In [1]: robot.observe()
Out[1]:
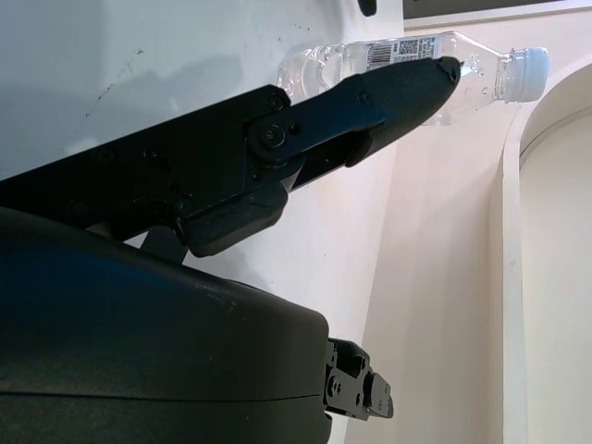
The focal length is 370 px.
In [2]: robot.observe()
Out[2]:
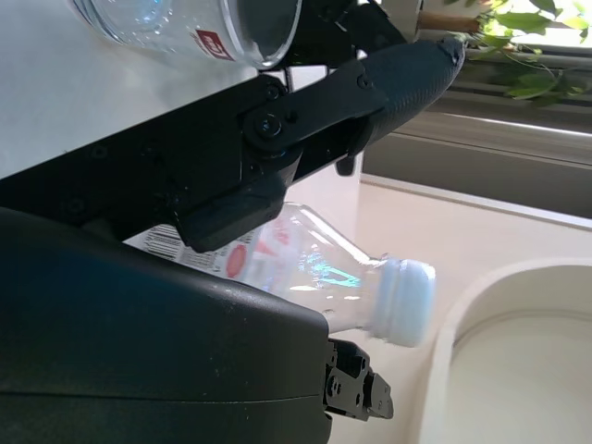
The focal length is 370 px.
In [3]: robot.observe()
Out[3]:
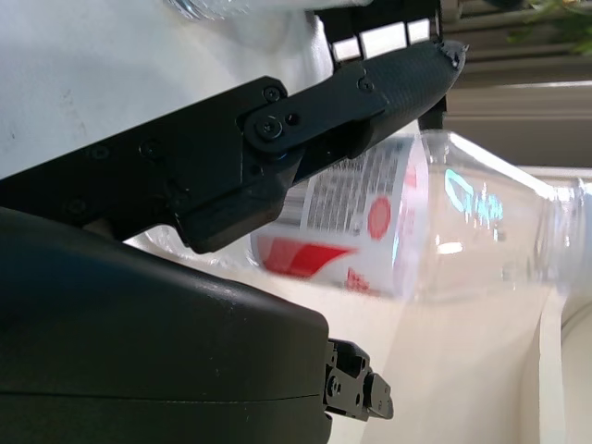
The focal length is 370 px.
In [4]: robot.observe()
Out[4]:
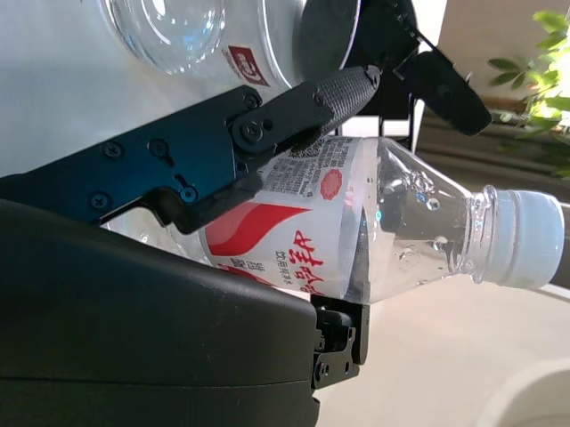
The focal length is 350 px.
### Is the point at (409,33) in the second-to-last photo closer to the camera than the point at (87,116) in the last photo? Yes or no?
no

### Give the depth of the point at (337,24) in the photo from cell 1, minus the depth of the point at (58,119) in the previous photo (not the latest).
234 mm

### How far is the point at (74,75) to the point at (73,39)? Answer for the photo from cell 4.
about 13 mm

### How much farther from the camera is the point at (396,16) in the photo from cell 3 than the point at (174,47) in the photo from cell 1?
80 mm

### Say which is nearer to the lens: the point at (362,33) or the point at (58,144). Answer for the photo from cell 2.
the point at (58,144)

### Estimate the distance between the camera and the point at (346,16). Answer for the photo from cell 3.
about 241 mm

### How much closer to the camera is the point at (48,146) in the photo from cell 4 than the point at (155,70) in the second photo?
67 mm

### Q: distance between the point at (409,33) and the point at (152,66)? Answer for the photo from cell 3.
about 182 mm

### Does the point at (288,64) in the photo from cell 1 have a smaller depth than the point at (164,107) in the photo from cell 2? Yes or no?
no

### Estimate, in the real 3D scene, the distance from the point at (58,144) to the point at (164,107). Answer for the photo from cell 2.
about 66 mm

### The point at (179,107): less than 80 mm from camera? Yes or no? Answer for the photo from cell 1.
no

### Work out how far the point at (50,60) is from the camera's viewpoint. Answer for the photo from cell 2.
about 149 mm

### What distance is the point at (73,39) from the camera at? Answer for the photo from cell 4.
about 130 mm

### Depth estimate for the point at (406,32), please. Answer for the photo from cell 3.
about 248 mm

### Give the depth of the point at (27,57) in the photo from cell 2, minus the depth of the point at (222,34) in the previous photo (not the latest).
-36 mm

